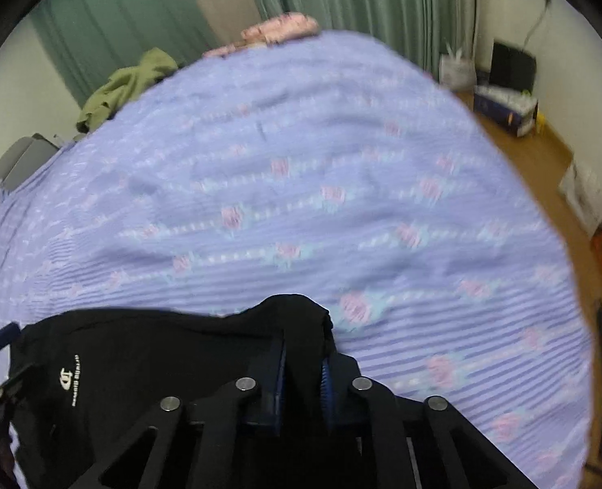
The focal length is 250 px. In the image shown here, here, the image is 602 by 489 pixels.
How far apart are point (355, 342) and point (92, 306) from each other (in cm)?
25.2

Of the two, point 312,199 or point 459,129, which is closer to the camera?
point 312,199

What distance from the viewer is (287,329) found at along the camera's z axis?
13.3cm

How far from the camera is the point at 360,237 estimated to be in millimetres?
181

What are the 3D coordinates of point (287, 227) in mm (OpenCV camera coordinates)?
(-10, -13, 196)

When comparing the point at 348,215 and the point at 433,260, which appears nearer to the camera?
the point at 433,260

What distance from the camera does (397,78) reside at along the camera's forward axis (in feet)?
1.116

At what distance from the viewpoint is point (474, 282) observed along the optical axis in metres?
0.148

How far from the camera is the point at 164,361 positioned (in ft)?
0.459

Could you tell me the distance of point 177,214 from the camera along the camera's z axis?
224mm

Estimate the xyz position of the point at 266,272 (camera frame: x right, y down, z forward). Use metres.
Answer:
(-0.025, 0.019, 0.176)

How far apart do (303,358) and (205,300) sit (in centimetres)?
8.9

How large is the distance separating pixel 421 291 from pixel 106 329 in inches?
10.10

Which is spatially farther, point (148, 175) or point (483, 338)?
point (148, 175)

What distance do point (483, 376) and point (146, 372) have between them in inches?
8.99

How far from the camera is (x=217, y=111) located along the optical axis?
345 millimetres

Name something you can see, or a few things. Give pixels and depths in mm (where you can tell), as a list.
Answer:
- pants (136, 353): 146 mm
- box (506, 106)

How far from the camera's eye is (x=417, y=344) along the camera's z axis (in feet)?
0.434
